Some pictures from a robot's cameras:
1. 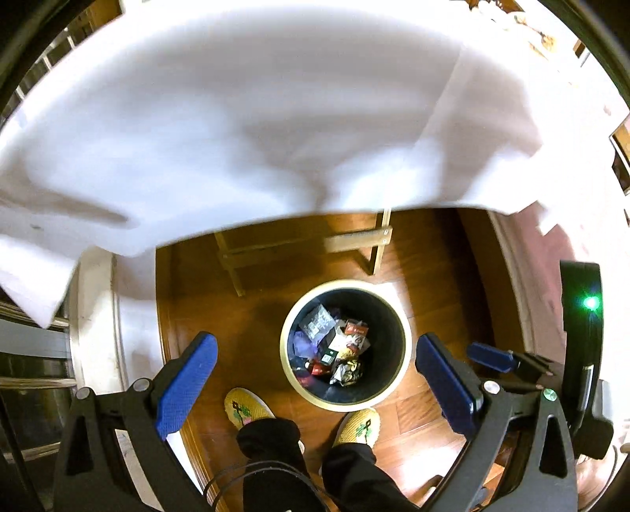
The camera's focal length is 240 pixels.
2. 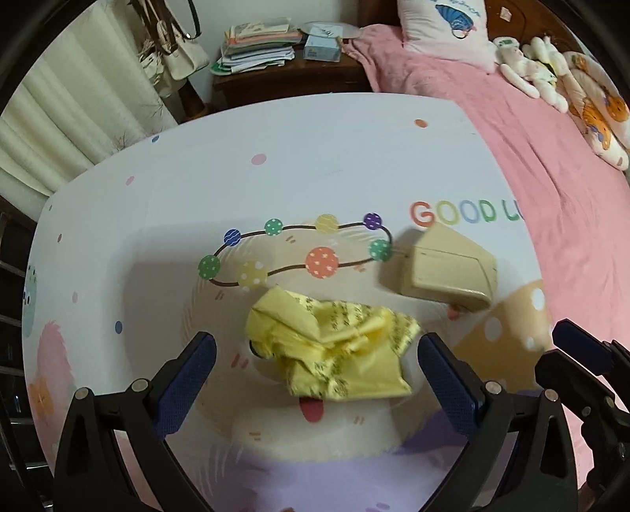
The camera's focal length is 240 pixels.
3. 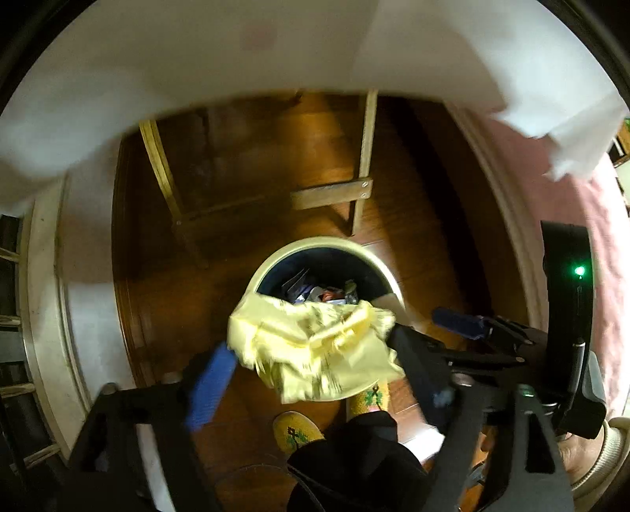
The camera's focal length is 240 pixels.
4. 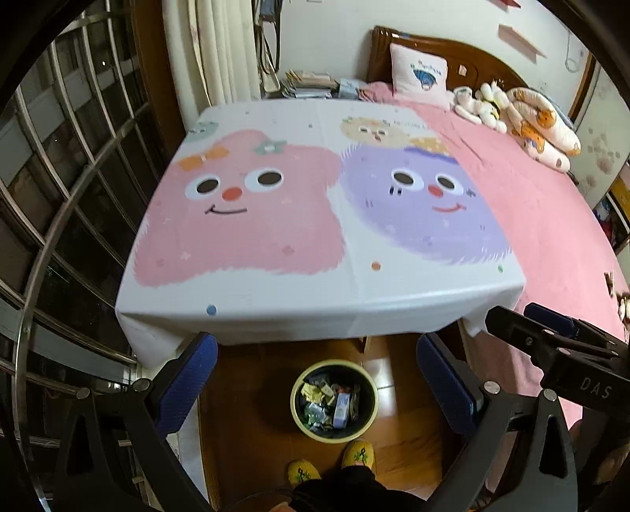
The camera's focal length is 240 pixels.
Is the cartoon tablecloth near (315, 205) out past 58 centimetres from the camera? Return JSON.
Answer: {"answer": false}
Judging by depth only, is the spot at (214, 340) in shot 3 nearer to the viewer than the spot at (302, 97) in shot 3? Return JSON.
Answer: {"answer": true}
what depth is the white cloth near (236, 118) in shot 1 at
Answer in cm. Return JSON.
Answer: {"answer_cm": 7.6}
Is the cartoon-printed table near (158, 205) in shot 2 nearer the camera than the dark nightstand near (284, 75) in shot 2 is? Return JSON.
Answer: {"answer": true}
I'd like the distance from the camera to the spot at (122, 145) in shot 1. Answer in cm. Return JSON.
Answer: {"answer_cm": 6.6}
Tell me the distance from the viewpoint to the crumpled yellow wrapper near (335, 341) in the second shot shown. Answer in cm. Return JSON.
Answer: {"answer_cm": 9.3}
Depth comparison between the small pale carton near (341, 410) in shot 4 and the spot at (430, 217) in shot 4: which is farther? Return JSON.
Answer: {"answer": "small pale carton near (341, 410) in shot 4"}
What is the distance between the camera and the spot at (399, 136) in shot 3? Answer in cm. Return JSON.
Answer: {"answer_cm": 70.9}
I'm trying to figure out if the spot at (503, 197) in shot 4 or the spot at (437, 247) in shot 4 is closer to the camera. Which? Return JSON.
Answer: {"answer": "spot at (437, 247) in shot 4"}
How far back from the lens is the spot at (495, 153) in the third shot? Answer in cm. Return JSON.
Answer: {"answer_cm": 37.9}
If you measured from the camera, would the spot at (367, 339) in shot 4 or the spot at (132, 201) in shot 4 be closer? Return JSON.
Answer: {"answer": "spot at (132, 201) in shot 4"}
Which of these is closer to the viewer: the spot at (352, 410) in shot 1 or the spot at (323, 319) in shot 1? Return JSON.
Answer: {"answer": "spot at (352, 410) in shot 1"}
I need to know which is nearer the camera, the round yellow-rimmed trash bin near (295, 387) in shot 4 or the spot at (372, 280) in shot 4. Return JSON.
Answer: {"answer": "spot at (372, 280) in shot 4"}
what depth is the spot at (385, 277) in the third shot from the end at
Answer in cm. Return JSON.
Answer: {"answer_cm": 14.4}
